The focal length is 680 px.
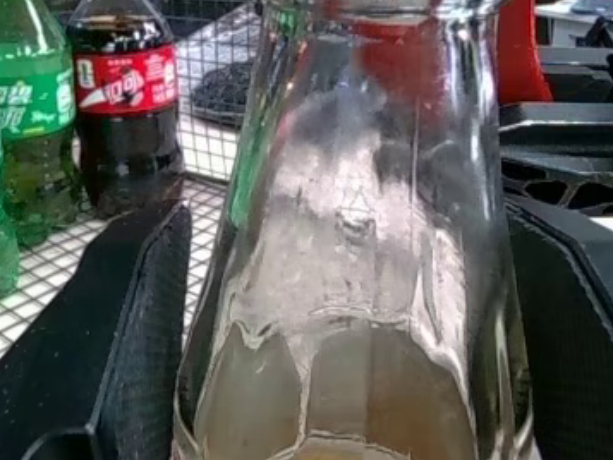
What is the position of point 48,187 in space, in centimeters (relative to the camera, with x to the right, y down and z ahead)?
(-14.3, -2.4, 37.5)

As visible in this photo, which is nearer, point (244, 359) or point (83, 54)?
point (244, 359)

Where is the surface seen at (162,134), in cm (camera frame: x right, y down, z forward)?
(-8.7, -5.9, 41.1)

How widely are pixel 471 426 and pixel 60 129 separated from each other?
0.330m

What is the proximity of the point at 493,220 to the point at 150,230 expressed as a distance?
1.68 inches

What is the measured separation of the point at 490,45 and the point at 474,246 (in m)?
0.025

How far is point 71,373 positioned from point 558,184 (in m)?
0.106

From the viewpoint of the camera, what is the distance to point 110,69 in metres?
0.371

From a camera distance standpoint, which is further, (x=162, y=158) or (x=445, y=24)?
(x=162, y=158)

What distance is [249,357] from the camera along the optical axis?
8.2cm

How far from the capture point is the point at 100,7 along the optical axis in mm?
367

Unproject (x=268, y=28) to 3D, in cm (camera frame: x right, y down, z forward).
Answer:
(-0.5, -2.5, 8.3)

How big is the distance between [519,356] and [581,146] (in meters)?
0.068

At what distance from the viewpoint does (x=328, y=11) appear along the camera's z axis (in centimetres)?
7.6

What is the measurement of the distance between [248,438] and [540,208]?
4.7 centimetres

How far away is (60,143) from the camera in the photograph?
370 mm

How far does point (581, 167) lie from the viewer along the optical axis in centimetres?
13.5

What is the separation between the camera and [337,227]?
0.263ft

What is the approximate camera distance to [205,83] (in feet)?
2.002

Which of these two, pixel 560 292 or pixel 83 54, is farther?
pixel 83 54

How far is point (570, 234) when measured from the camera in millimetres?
84
